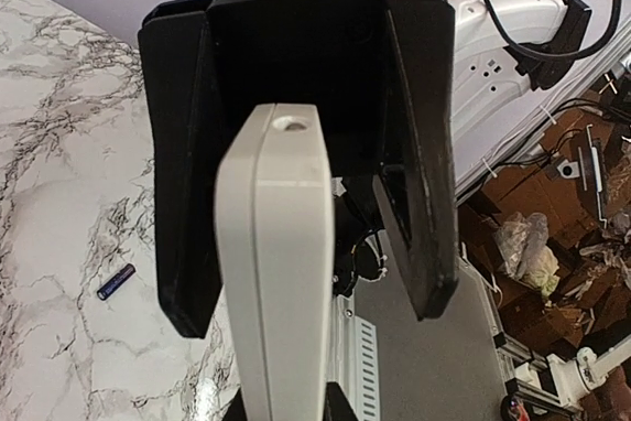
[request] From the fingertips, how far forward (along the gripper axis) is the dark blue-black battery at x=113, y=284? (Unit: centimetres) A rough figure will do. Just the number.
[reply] 17
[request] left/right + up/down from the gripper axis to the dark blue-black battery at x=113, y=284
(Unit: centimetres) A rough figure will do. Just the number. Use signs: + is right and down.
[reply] -14, 9
